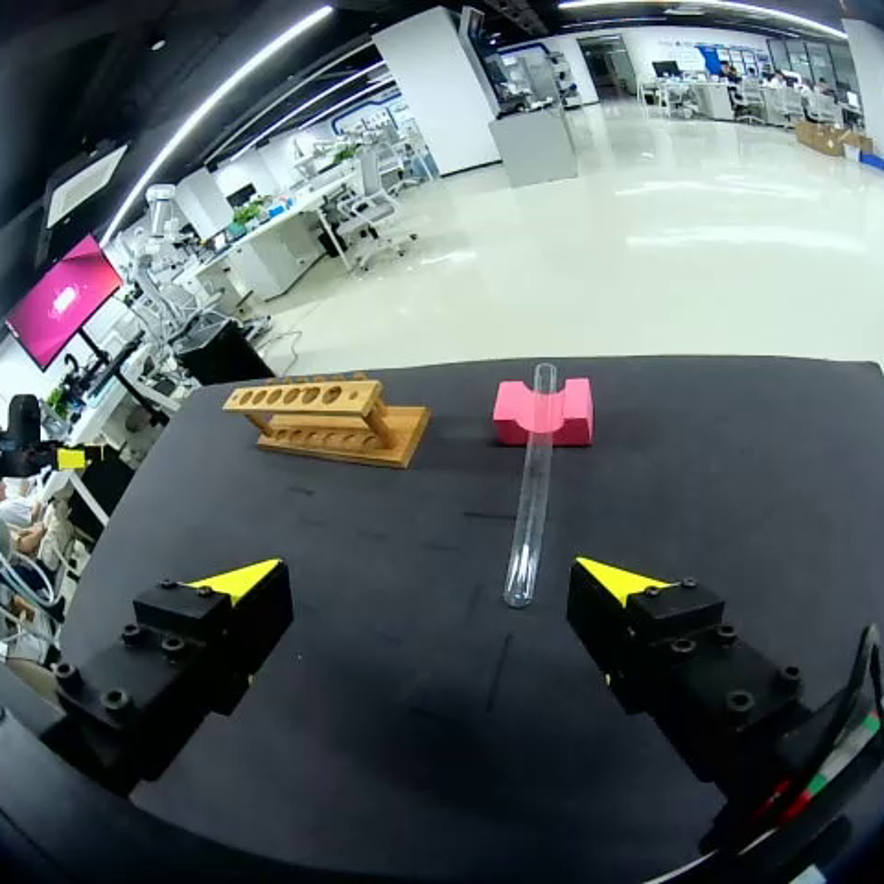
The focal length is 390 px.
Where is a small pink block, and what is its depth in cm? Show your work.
Position in the image: (568, 415)
Edges: (494, 411), (592, 411)
Apparent size = 592 - 494 = 98 px
True size ≈ 8.0 cm
Distance from the camera = focal length × true size / apparent size = 390 × 8.0 / 98 = 31.8 cm
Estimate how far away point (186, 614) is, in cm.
6.1
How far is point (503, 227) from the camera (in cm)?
262.6
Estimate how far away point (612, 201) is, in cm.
235.0
